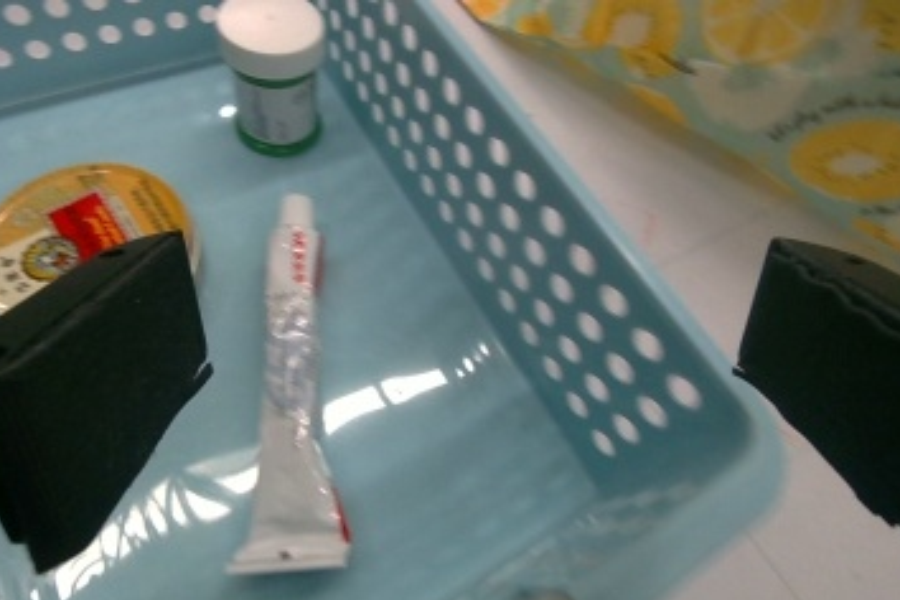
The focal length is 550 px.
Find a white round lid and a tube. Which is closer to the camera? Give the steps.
White round lid: pixel (270, 31), depth ~ 20.7 cm
Tube: pixel (298, 540), depth ~ 16.4 cm
Depths: 16.4 < 20.7
Closer: tube
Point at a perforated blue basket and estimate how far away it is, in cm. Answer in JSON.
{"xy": [552, 448], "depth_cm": 19.9}
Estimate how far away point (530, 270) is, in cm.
18.2
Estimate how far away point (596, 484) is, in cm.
19.2
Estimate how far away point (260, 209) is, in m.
0.232
